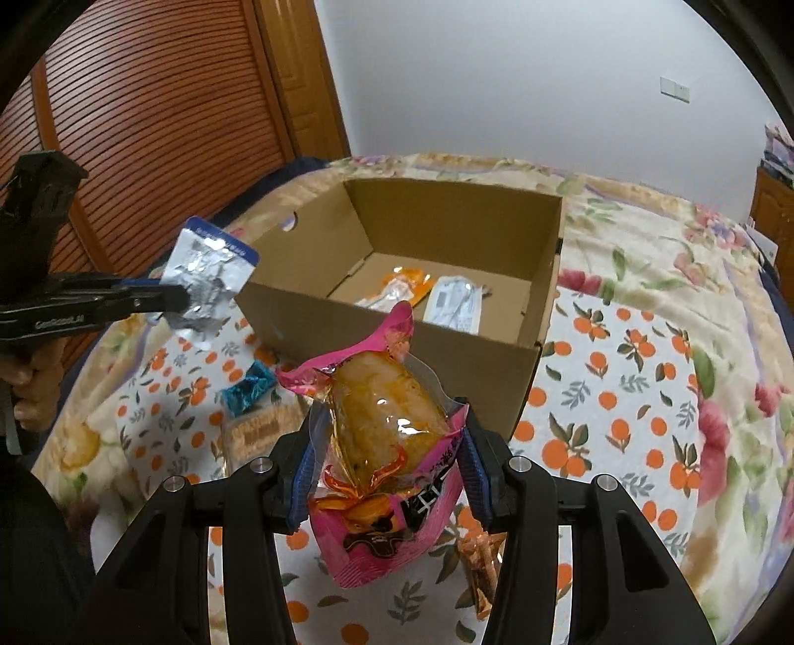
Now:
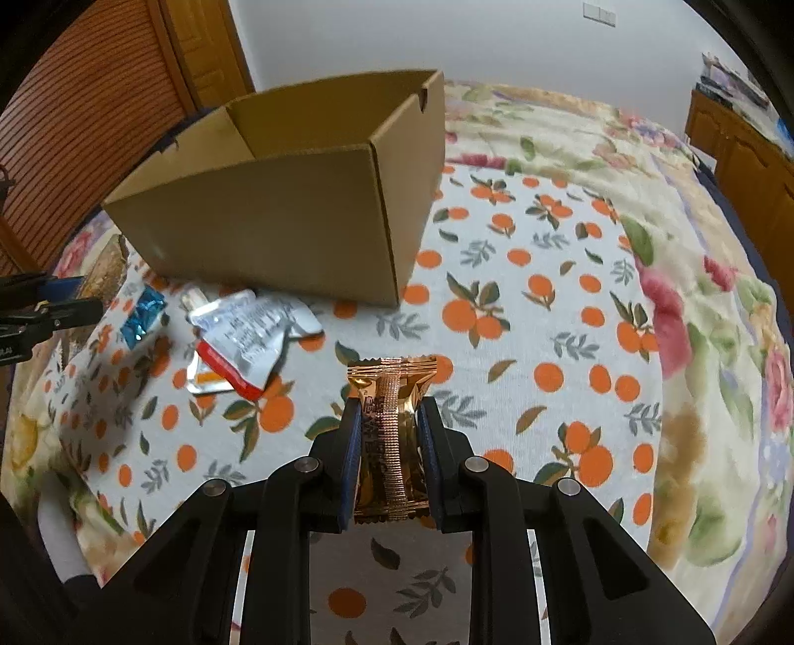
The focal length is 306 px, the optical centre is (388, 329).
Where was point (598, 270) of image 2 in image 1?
[667, 413]
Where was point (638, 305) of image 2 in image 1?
[692, 445]
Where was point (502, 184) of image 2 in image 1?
[600, 316]
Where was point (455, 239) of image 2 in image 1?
[559, 378]
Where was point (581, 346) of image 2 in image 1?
[641, 485]
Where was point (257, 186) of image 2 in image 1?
[423, 343]
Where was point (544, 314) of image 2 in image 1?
[619, 457]
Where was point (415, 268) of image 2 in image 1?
[526, 405]
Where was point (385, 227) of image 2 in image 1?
[525, 398]
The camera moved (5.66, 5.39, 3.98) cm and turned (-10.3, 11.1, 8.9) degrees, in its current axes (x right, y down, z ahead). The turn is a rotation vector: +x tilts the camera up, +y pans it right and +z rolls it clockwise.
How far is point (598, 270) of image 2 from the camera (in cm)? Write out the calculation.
Same point in image 1: (667, 413)
Lens distortion: too large to triangulate
Depth ≈ 21.9 cm
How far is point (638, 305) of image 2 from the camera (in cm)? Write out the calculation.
Same point in image 1: (692, 445)
Lens distortion: too large to triangulate
Depth ≈ 19.4 cm
